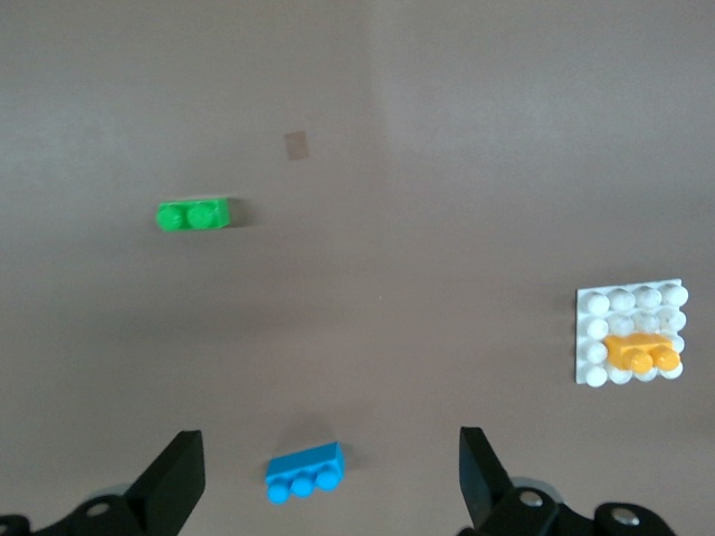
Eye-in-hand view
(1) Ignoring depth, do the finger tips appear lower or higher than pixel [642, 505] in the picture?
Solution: higher
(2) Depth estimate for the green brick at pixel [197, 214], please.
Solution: about 18 inches
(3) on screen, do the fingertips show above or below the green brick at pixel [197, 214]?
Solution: below
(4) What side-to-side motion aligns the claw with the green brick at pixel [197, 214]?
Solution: 6 inches to the left
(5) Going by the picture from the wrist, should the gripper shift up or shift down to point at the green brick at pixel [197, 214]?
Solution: up
